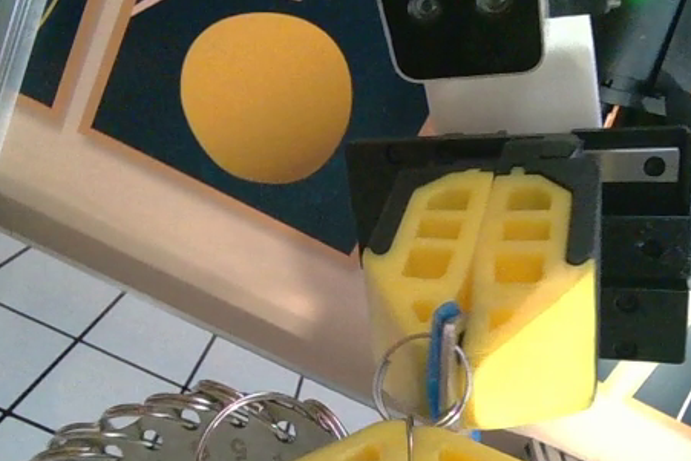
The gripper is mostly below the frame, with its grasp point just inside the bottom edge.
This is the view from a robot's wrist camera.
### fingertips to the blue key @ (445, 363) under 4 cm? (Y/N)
Y

